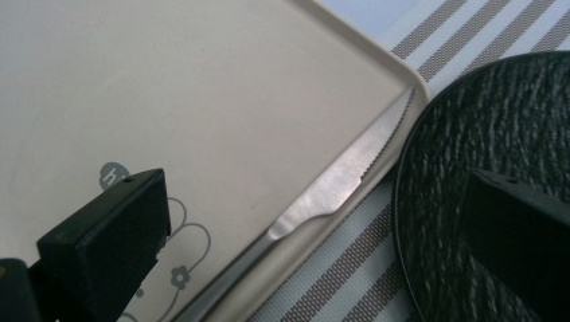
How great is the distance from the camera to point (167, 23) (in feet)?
0.735

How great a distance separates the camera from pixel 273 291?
159mm

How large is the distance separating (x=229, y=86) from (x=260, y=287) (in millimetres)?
131

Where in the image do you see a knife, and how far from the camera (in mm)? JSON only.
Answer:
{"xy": [336, 188], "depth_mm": 172}

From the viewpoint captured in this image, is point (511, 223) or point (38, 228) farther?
point (38, 228)

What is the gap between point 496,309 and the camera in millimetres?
139

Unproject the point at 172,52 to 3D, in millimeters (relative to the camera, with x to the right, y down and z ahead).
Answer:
(-82, -80, 215)

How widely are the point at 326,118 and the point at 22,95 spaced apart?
218 millimetres

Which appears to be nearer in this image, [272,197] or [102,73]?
[272,197]

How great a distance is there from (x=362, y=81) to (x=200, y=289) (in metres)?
0.164

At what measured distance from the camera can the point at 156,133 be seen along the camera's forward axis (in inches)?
7.68

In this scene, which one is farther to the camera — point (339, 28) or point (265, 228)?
point (339, 28)

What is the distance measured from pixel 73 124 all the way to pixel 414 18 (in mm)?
256

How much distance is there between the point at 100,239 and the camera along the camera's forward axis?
0.060 m

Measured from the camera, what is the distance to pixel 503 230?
0.074 meters

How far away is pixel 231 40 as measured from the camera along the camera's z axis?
21.5 cm

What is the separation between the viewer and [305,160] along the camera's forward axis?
18.4 centimetres

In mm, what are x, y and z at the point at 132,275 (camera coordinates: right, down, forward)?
(-37, 28, 71)
